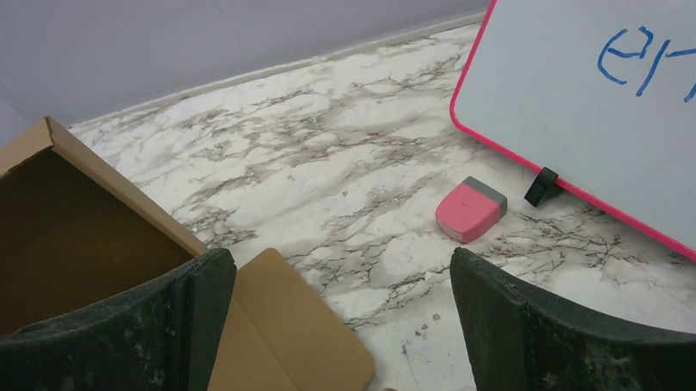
Query: In the camera view, which side of the pink eraser, left or right, faces away from the gripper?
(A) right
(B) left
Result: A
Query: If I rotate the picture 270 degrees clockwise, is the gripper above or below the pink eraser?
(A) above
(B) below
Result: B
